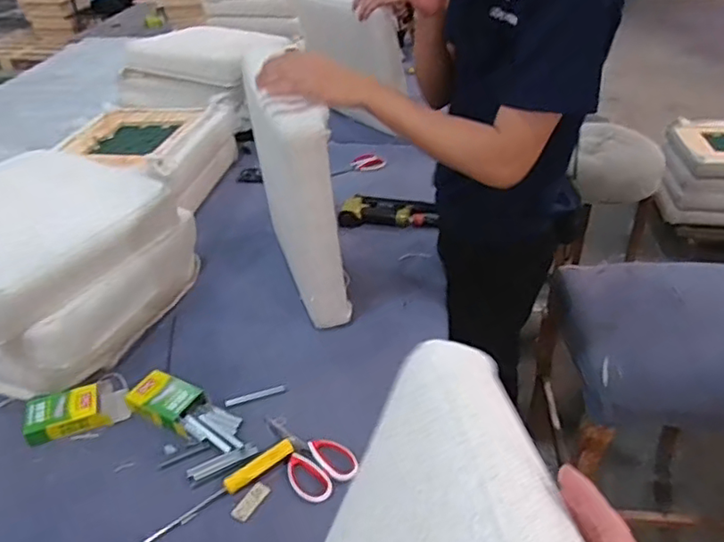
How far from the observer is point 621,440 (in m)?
1.743

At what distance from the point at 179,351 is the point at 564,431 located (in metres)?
0.945

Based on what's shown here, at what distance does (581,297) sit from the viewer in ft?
4.303

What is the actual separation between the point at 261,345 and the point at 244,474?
29.8cm

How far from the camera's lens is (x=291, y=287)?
1214 mm

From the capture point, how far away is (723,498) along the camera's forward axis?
1861 mm

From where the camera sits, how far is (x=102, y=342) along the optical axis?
40.12 inches

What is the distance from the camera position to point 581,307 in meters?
1.311

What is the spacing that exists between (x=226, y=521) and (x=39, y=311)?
18.10 inches

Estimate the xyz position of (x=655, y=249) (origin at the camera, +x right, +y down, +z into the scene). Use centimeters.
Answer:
(124.5, -9.3, 246.5)

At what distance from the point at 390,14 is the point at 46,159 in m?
0.984

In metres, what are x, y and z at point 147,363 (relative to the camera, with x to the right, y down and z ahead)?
(-0.396, 0.170, 1.074)

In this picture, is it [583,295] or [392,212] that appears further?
[392,212]

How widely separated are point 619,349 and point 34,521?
1.134m

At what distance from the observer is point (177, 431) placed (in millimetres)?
934

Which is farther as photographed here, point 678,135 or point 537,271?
point 678,135

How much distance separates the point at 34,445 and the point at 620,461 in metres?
1.557

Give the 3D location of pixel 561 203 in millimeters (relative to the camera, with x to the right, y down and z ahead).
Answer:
(374, -126, 1091)

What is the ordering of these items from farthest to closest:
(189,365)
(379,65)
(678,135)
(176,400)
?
(678,135) → (379,65) → (189,365) → (176,400)

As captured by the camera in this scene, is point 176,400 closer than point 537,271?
Yes

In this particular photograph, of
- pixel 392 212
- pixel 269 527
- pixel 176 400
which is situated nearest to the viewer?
pixel 269 527

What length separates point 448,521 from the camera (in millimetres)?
373

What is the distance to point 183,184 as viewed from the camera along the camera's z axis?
55.58 inches
